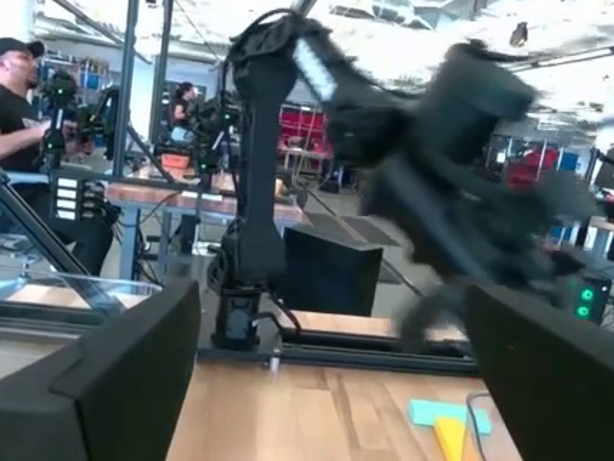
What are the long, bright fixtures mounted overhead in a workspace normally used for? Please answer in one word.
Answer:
Lighting
am i right that the point at (156, 327) is further from camera than the point at (470, 52)
Yes or no?
Answer:
No.
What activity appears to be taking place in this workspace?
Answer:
Operating robotic arms at workstations
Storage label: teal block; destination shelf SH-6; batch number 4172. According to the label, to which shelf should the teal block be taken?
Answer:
The teal block should be taken to shelf SH-6.
What's the range from the camera to the teal block at (434, 414)?
Answer:
552 mm.
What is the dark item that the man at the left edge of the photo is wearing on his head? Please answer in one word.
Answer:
Cap
